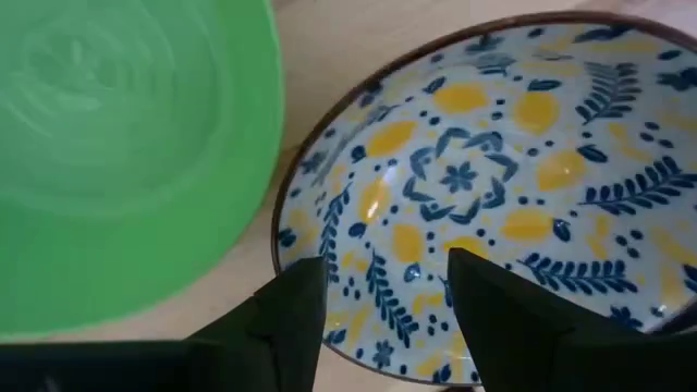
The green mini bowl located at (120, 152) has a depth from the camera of 5 inches.
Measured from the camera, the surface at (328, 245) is 5 inches away.
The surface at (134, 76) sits 5 inches from the camera.
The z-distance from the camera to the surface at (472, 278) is 3 inches.
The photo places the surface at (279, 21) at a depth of 5 inches.
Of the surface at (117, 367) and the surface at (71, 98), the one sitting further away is the surface at (71, 98).
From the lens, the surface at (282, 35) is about 5 inches away.
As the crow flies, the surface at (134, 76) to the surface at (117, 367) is 4 inches.
